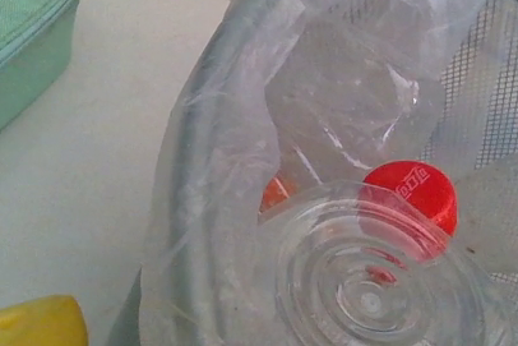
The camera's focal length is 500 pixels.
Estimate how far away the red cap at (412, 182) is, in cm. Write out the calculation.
Actual span: about 2.7 cm
Edges: (384, 164), (457, 211)
Apparent span = sqrt((457 - 384)^2 + (211 - 164)^2) = 87 px
Depth = focal length * actual span / apparent span = 500 * 2.7 / 87 = 15.5 cm
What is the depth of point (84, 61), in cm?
42.5
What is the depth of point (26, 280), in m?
0.321
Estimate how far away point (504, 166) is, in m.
0.253
